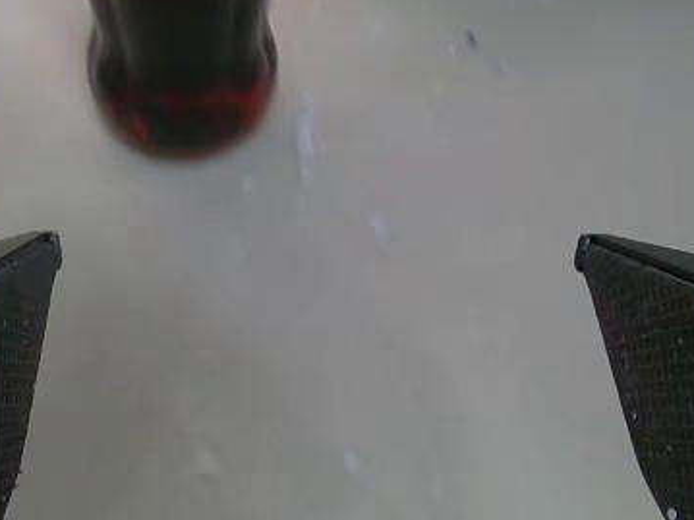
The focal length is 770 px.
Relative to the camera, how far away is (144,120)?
218 millimetres

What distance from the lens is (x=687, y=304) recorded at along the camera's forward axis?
8.5cm

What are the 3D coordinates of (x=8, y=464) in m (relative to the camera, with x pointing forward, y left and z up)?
(0.080, 0.036, -0.022)

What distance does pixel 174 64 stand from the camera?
7.87 inches

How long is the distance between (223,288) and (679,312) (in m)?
0.13

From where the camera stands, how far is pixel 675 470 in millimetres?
89

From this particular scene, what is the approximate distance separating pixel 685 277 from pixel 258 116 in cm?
16.5

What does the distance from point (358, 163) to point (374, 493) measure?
3.80 inches

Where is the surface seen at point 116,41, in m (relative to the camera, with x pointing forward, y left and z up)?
(0.200, 0.063, 0.060)

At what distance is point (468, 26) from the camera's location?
0.27 meters

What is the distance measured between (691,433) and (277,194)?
15.1cm

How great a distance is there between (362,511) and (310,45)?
150mm

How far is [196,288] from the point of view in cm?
20.1

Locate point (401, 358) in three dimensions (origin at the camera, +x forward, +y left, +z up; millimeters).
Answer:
(197, -13, -24)

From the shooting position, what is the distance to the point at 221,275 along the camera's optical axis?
20.4cm

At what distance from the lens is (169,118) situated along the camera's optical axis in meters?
0.22

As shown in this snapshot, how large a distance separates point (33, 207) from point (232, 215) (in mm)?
57

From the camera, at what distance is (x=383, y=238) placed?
217mm
